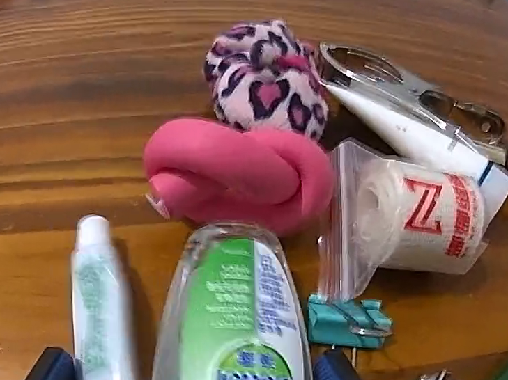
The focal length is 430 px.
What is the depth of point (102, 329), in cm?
11.7
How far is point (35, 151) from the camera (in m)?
0.183
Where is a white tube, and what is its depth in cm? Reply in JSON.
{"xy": [409, 129], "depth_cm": 15.9}
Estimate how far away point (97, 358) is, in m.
0.112
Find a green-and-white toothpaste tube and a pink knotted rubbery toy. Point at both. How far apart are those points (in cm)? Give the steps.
Green-and-white toothpaste tube: pixel (111, 379), depth: about 10.8 cm
Pink knotted rubbery toy: pixel (235, 177), depth: about 12.3 cm
Gap in the image plane: about 6.5 cm
Depth gap = 12.3 - 10.8 = 1.5 cm
Total distance = sqrt(gap in the image plane^2 + depth gap^2) = sqrt(6.5^2 + 1.5^2) = 6.7 cm
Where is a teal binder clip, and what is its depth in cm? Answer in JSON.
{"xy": [350, 321], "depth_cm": 12.6}
